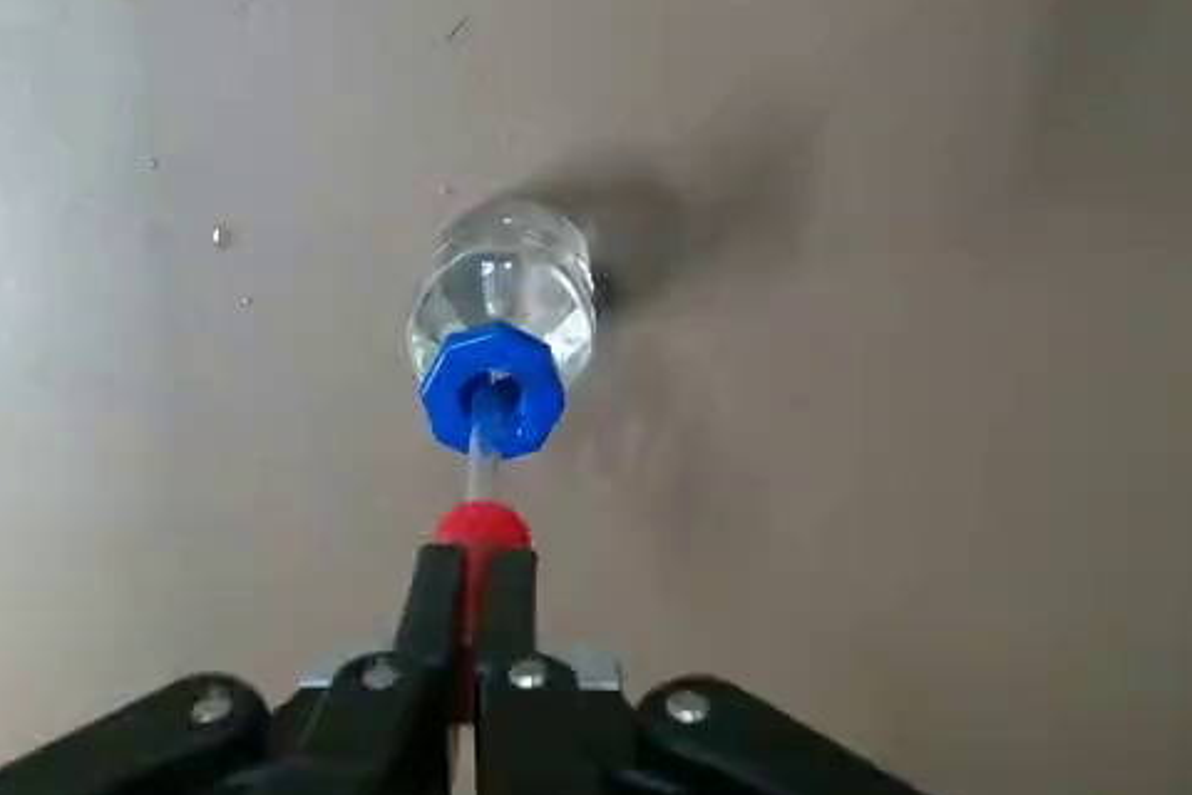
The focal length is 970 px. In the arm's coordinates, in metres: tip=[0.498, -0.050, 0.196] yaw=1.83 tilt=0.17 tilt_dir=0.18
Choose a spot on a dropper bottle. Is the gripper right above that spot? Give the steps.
Dropper bottle: at (502, 324)
Where the gripper would land: (506, 372)
Error right in the picture ≈ -0.001 m
Error up in the picture ≈ 0.012 m
Picture right, in the arm's axes = (cos(yaw), sin(yaw)) = (cos(1.83), sin(1.83)) = (-0.256, 0.967)
Picture up, in the arm's axes = (-sin(yaw), cos(yaw)) = (-0.967, -0.256)
Move = error right × picture right + error up × picture up = -0.001 × (-0.256, 0.967) + 0.012 × (-0.967, -0.256) = (-0.011, -0.004) m
Goal = tip + move = (0.498, -0.050) + (-0.011, -0.004) = (0.487, -0.054) m
Length of the move = √((-0.011)² + (-0.004)²) = 0.012 m
Lined up (within 0.02 m)? 0.012 < 0.02, so yes
